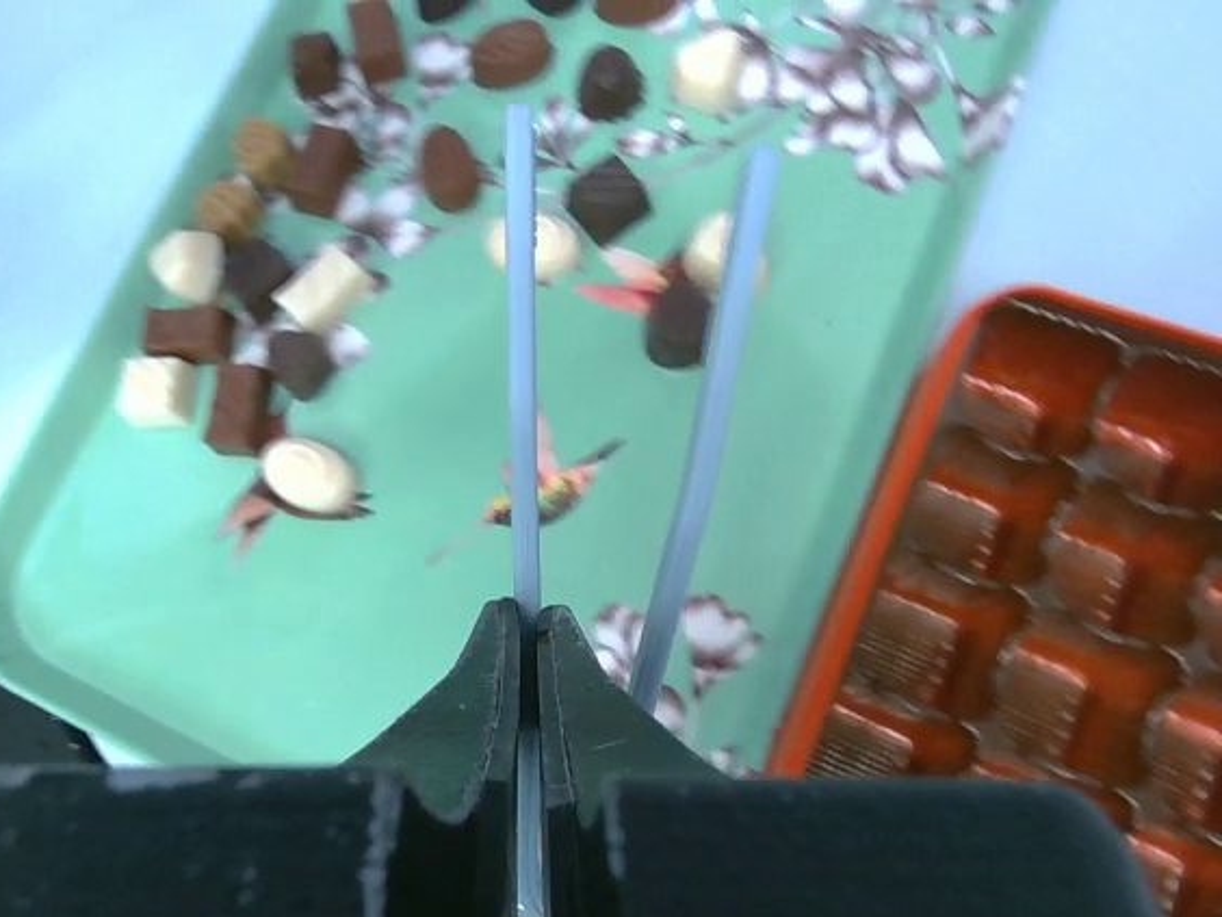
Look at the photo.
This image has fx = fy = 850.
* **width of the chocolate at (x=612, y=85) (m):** 0.026
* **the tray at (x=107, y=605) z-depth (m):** 0.334
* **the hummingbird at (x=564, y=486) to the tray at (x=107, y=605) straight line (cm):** 18.7
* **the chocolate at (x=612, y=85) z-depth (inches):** 13.3
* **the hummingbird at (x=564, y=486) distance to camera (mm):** 317
